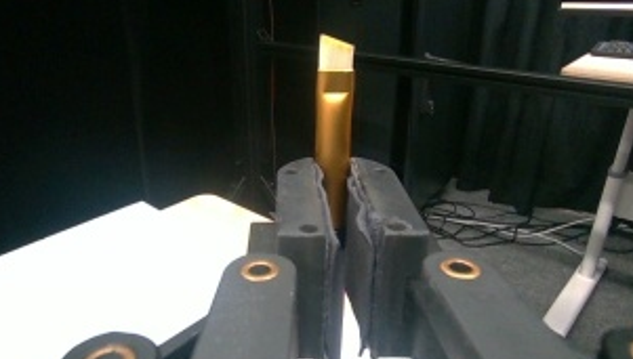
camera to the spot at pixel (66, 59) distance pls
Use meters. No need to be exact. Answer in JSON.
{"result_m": 1.1}
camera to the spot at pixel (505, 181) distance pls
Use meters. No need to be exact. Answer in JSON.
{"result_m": 2.0}
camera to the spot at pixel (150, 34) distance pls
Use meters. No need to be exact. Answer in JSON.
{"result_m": 1.2}
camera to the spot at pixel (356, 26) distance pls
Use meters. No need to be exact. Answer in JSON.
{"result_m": 1.5}
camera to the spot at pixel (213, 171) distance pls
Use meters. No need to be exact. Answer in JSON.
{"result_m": 1.6}
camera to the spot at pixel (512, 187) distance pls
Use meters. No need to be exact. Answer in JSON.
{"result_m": 2.0}
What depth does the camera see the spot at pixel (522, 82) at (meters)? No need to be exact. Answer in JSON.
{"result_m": 0.9}
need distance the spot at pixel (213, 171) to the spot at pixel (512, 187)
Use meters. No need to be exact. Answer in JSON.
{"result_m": 1.3}
